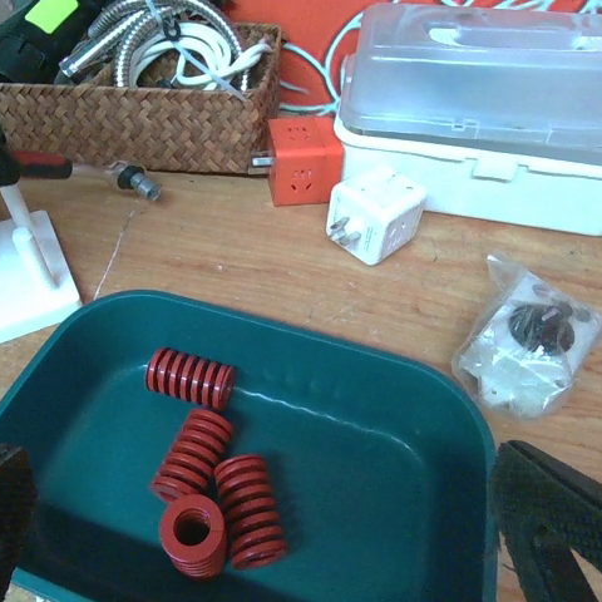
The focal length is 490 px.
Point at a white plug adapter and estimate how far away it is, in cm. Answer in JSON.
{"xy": [376, 206], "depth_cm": 37.1}
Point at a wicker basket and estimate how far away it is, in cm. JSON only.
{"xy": [169, 131], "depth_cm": 44.3}
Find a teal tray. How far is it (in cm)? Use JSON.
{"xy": [379, 450], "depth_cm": 29.8}
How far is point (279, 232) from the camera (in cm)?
43.4
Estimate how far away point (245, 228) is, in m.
0.438
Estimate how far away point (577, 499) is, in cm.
6.9
